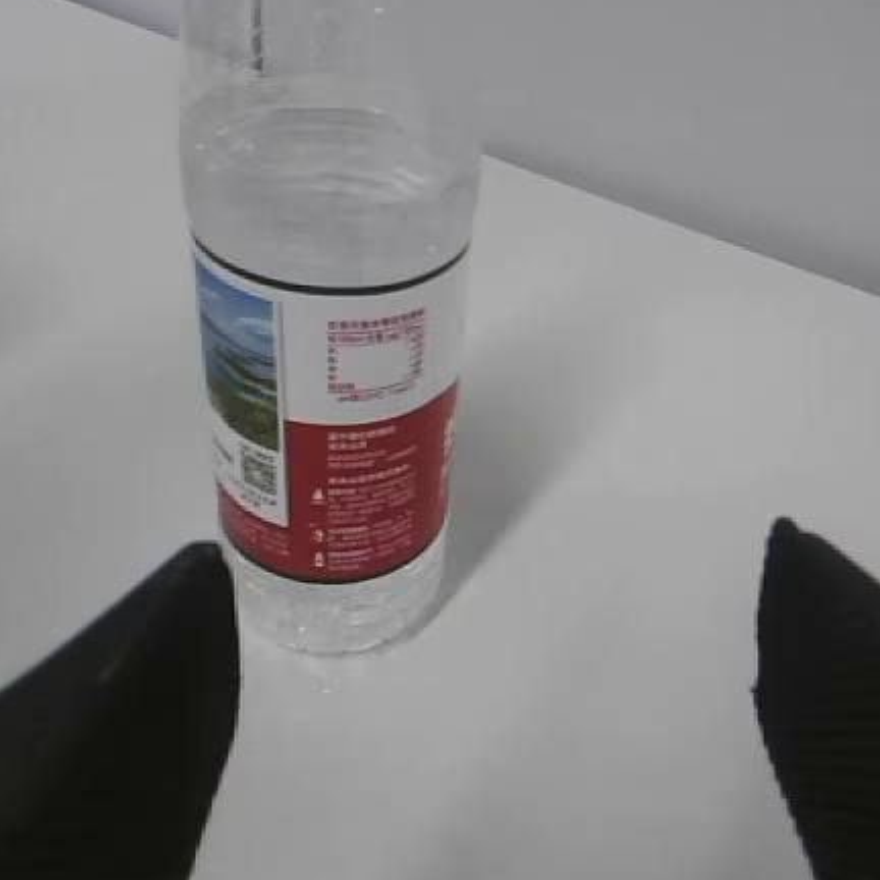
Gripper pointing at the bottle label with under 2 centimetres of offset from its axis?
no
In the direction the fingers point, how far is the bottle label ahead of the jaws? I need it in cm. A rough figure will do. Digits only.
10
